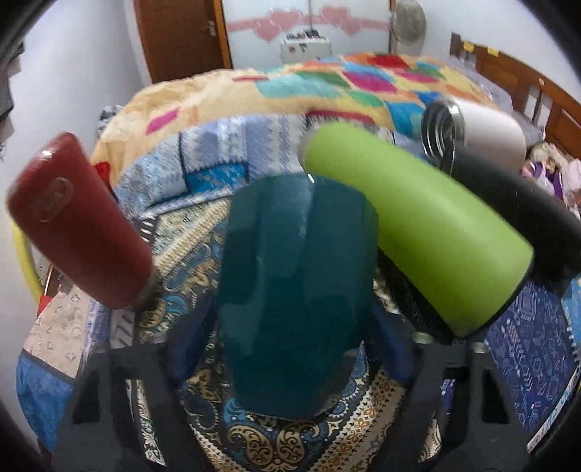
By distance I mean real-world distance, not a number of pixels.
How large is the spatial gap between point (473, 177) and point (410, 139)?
41.9 cm

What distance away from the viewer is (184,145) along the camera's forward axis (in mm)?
324

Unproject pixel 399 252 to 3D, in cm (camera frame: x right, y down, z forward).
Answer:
(5.7, 1.0, 10.9)

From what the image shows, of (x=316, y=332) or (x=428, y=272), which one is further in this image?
(x=428, y=272)

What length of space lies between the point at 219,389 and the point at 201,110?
0.42m

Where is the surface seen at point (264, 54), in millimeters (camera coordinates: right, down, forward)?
(-220, -1478, 1393)

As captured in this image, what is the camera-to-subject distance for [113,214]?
0.317 ft

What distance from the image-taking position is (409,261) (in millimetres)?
105

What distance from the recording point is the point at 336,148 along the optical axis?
14.0cm

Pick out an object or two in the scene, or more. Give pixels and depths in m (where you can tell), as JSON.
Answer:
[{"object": "dark teal cup", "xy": [294, 290], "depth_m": 0.067}, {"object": "dark red bottle", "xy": [80, 221]}, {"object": "green tumbler", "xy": [417, 232], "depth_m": 0.097}, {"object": "white flask", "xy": [479, 131]}]

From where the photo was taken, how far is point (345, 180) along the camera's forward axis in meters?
0.13

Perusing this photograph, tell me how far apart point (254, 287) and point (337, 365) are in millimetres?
42

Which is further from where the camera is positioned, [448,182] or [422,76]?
[422,76]

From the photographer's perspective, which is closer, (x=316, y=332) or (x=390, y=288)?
(x=316, y=332)

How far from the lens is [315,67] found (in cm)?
54.7

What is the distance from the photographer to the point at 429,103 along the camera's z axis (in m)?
0.18

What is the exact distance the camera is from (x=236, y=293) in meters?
0.07

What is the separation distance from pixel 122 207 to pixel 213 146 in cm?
26.0
